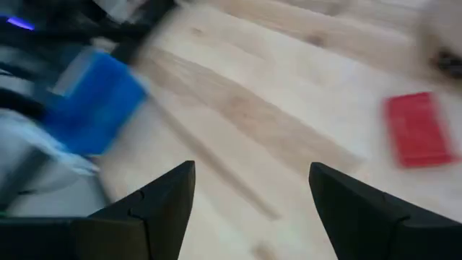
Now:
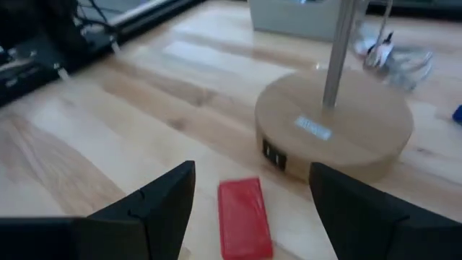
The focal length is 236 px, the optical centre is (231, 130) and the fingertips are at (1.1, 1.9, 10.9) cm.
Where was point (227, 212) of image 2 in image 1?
[400, 127]
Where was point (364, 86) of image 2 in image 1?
out of view
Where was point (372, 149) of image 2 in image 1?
out of view
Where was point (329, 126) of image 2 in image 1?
out of view
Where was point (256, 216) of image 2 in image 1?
[436, 130]
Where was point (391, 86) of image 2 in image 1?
out of view
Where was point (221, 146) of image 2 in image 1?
[374, 60]
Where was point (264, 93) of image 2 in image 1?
out of view
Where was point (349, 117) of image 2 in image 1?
out of view
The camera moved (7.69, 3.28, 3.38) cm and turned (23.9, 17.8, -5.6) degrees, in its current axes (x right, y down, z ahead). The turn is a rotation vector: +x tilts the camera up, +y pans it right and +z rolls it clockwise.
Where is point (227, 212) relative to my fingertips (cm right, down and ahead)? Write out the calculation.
Match in image 1: (400, 127)
Lens distortion: small
With the camera's turn undone = (400, 127) rotated by (-23.9, -17.8, 5.6) degrees = (311, 237)
Shift in x = 311 − 227 = 84 px
Pixels from centre = 311 − 231 = 80 px
Depth = (focal length × move right − pixels from centre × move ahead) ÷ shift = (236 × 7.69 − 80 × 3.38) ÷ 84 = (1814.84 − 270.4) ÷ 84 = 1544.44 ÷ 84 = 18.4 cm
Right of the camera = (x − centre x) × depth ÷ focal length = (227 − 231) × 18.4 ÷ 236 = -0.3 cm
Down from the camera = (y − centre y) × depth ÷ focal length = (212 − 130) × 18.4 ÷ 236 = 6.4 cm
From the fingertips = (right, down, depth) − fingertips = (-0.3, 6.4, 18.4) − (1.1, 1.9, 10.9) = (-1.4, 4.5, 7.5) cm
Is that point where the fingertips would close? no
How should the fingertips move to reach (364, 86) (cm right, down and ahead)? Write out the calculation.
Match in image 1: out of view, so can't triangulate
Depth ≈ 23.4 cm
Right of the camera = (x − centre x) × depth ÷ focal length = (364 − 231) × 23.4 ÷ 236 = 13.2 cm
Down from the camera = (y − centre y) × depth ÷ focal length = (86 − 130) × 23.4 ÷ 236 = -4.4 cm
From the fingertips = (right, down, depth) − fingertips = (13.2, -4.4, 23.4) − (1.1, 1.9, 10.9) = (12.1, -6.3, 12.5) cm
Is that point where the fingertips would close? no
